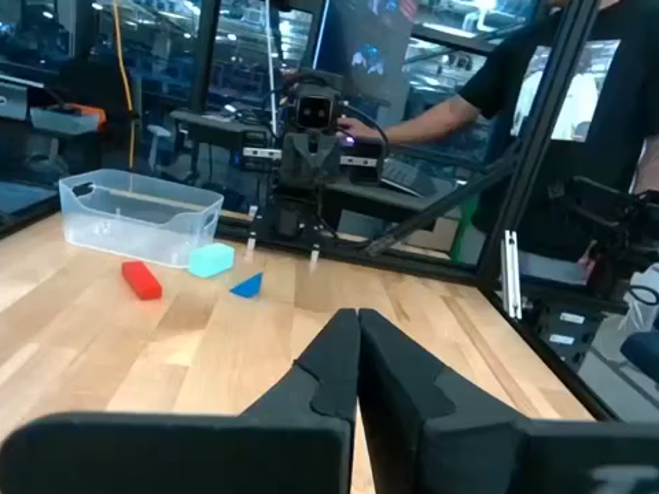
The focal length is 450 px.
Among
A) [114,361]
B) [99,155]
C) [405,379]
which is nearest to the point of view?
[405,379]

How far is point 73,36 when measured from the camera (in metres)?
3.104

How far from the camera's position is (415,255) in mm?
831

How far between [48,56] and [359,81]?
303.7cm

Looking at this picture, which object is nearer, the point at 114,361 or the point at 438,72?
the point at 114,361

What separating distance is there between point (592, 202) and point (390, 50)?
28.78 inches

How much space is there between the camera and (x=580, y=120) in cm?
87.9

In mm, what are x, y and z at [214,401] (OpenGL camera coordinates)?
(-96, -129, -366)

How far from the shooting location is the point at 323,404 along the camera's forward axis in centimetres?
6.1

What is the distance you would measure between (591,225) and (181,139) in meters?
1.008

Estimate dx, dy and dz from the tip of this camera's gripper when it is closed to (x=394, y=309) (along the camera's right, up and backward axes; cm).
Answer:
(8.5, -6.9, -52.2)

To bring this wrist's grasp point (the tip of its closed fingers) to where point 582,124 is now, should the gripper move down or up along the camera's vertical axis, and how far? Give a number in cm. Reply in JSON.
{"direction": "up", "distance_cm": 26.1}

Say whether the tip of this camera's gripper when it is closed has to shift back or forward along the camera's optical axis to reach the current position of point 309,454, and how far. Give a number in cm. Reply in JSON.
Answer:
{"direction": "back", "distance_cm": 7.5}

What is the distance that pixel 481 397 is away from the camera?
0.208 feet

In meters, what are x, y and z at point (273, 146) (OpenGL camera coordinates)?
(-0.075, 0.134, -0.591)

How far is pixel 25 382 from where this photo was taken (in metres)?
0.332

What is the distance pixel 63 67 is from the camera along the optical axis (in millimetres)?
2605

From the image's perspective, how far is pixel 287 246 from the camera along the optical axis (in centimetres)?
74.9

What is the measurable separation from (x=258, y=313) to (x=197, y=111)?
88.7 cm

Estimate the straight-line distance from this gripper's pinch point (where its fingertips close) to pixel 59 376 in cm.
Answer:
33.8

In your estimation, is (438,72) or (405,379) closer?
(405,379)

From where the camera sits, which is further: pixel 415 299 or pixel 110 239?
pixel 415 299

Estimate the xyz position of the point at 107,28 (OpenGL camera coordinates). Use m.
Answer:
(-1.592, 1.571, -3.120)

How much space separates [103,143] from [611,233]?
2.173m

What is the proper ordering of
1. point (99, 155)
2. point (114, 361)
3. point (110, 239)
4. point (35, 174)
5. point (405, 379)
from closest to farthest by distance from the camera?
1. point (405, 379)
2. point (114, 361)
3. point (110, 239)
4. point (99, 155)
5. point (35, 174)

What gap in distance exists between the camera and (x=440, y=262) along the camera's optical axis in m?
0.837

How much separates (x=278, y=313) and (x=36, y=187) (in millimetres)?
3619
